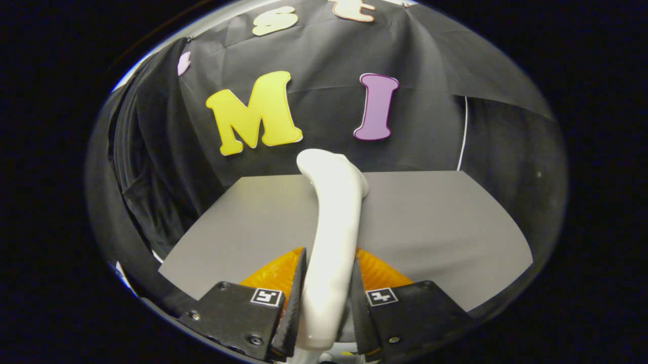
Question: Say how much deeper the point at (x=223, y=121) sits than the point at (x=292, y=261).
Answer: about 37.2 centimeters

Question: Depth to the point at (x=315, y=100), please.
Answer: about 48.0 centimeters

Question: What's the range from the camera to the point at (x=352, y=109)?
Answer: about 50.8 centimeters

Question: Kindly provide the distance between the point at (x=352, y=109) and the point at (x=349, y=73).
Answer: about 16.2 centimeters

Question: Tell me the distance from the viewpoint to the point at (x=452, y=165).
Answer: about 50.2 centimeters

